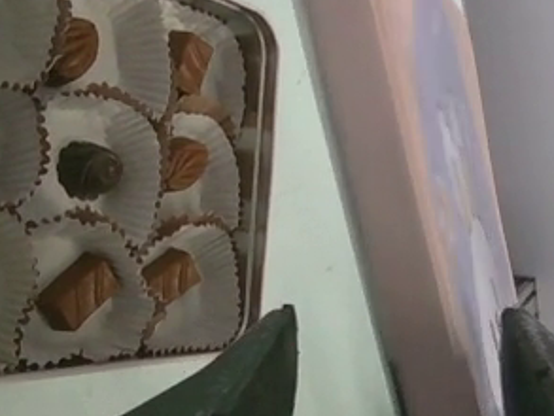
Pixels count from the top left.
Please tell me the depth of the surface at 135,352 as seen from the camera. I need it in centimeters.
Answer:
37.8cm
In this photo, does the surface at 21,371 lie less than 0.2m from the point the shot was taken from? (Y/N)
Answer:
N
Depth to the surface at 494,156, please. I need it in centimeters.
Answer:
80.5cm
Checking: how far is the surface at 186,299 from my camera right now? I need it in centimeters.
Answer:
41.1cm
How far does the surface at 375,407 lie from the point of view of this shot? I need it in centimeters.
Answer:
59.3cm
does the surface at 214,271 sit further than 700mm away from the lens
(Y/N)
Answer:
N
